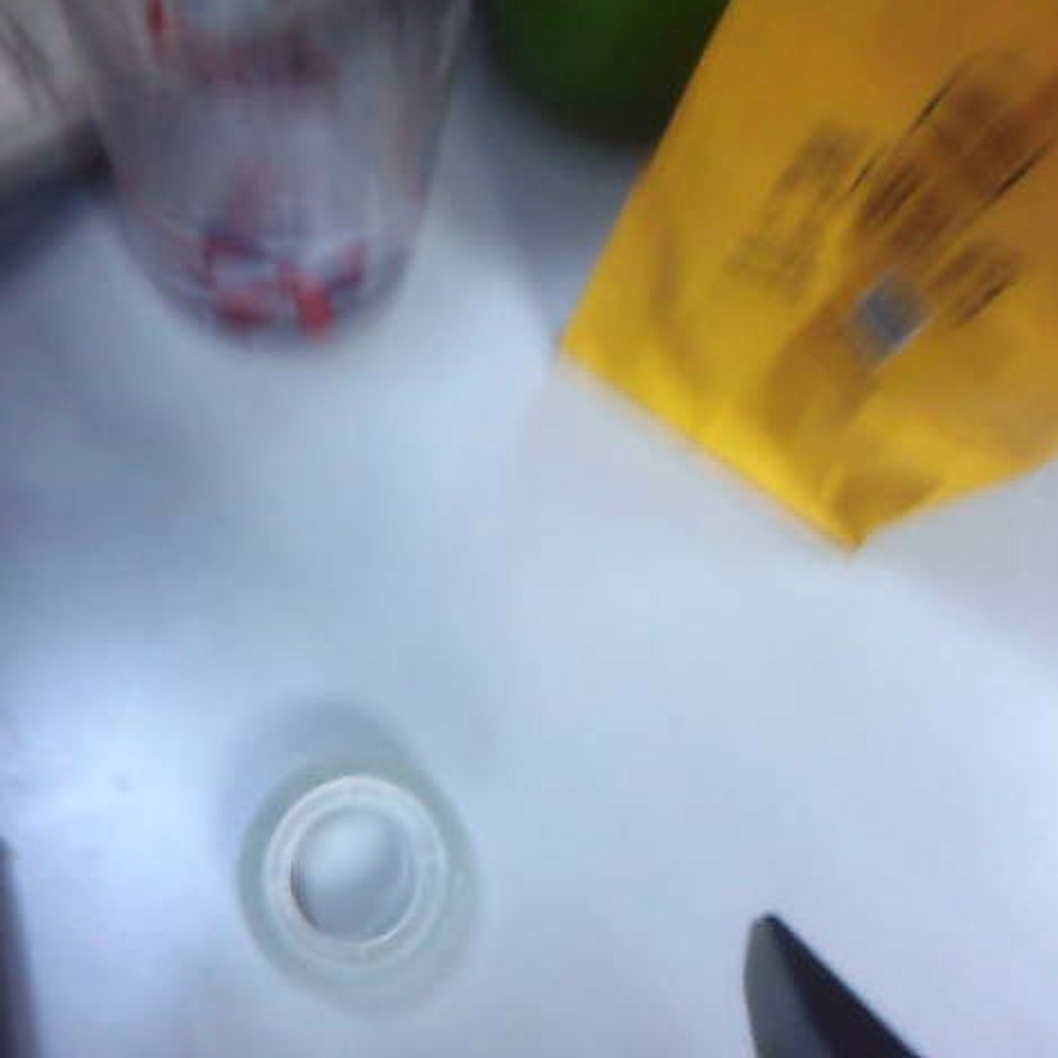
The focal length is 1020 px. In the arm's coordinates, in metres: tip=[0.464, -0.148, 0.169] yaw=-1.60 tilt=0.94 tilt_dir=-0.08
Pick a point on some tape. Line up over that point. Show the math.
Tape: pixel (359, 880)
Where the gripper would land: (355, 964)
Error right in the picture ≈ 0.000 m
Error up in the picture ≈ 0.016 m
Picture right, in the arm's axes = (cos(yaw), sin(yaw)) = (cos(-1.60), sin(-1.60)) = (-0.029, -1.000)
Picture up, in the arm's axes = (-sin(yaw), cos(yaw)) = (1.000, -0.029)
Move = error right * picture right + error up * picture up = 0.000 * (-0.029, -1.000) + 0.016 * (1.000, -0.029) = (0.016, 0.000) m
New position = tip + move = (0.464, -0.148) + (0.016, 0.000) = (0.480, -0.148) m
Length of the move = sqrt(0.016^2 + 0.000^2) = 0.016 m
Lined up before the move (within 0.02 m)? 0.016 < 0.02, so yes
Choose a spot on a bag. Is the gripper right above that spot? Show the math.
Bag: pixel (885, 271)
Where the gripper would land: (355, 964)
Error right in the picture ≈ 0.092 m
Error up in the picture ≈ 0.119 m
Picture right, in the arm's axes = (cos(yaw), sin(yaw)) = (cos(-1.60), sin(-1.60)) = (-0.029, -1.000)
Picture up, in the arm's axes = (-sin(yaw), cos(yaw)) = (1.000, -0.029)
Move = error right * picture right + error up * picture up = 0.092 * (-0.029, -1.000) + 0.119 * (1.000, -0.029) = (0.116, -0.095) m
New position = tip + move = (0.464, -0.148) + (0.116, -0.095) = (0.580, -0.243) m
Length of the move = sqrt(0.116^2 + (-0.095)^2) = 0.150 m
Lined up (within 0.02 m)? 0.150 >= 0.02, so no
